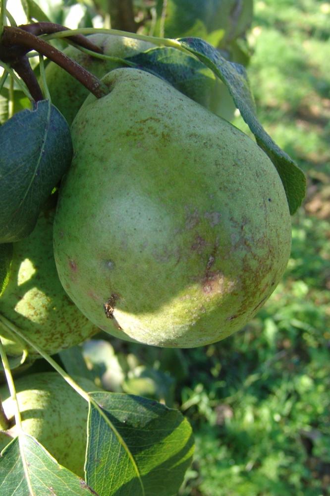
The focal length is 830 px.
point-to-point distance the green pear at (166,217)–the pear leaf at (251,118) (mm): 52
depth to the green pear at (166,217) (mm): 247
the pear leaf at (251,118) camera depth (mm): 275
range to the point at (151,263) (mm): 248
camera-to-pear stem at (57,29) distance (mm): 283
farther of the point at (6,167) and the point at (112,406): point at (112,406)
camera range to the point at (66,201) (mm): 267
